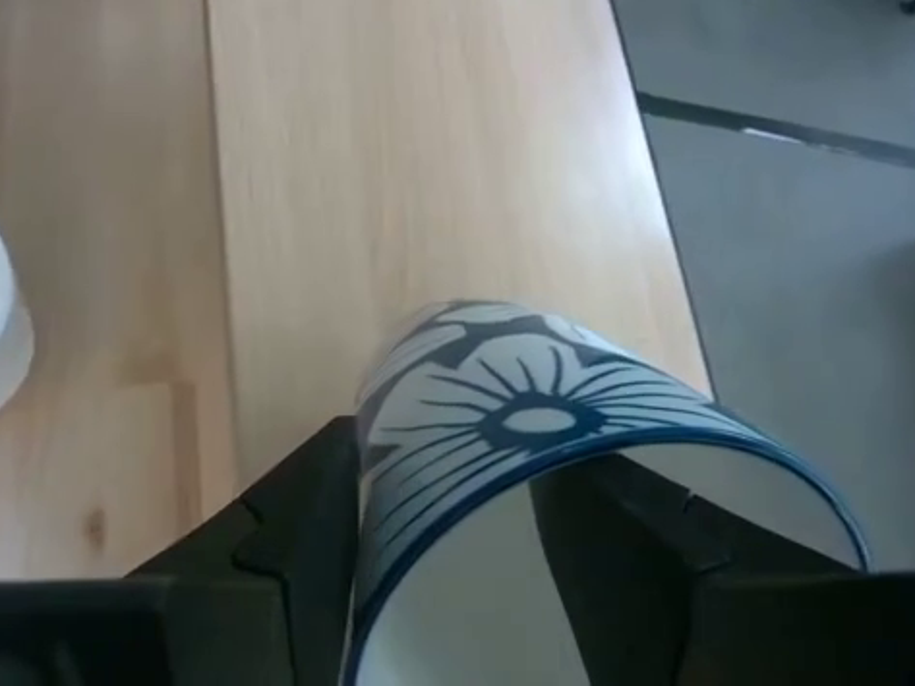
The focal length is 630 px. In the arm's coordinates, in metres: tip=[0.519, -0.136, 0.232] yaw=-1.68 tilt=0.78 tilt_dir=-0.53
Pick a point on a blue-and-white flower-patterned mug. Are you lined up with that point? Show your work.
Blue-and-white flower-patterned mug: at (503, 397)
Going straight down, the gripper lands at: (459, 439)
Offset right in the image ≈ -0.001 m
Offset up in the image ≈ 0.004 m
Image right, in the arm's axes = (cos(yaw), sin(yaw)) = (cos(-1.68), sin(-1.68)) = (-0.109, -0.994)
Image up, in the arm's axes = (-sin(yaw), cos(yaw)) = (0.994, -0.109)
Move = offset right · image right + offset up · image up = -0.001 · (-0.109, -0.994) + 0.004 · (0.994, -0.109) = (0.004, 0.001) m
Target = tip + move = (0.519, -0.136) + (0.004, 0.001) = (0.523, -0.135) m
Distance to move = √(0.004² + 0.001²) = 0.004 m
Lined up (within 0.02 m)? 0.004 < 0.02, so yes
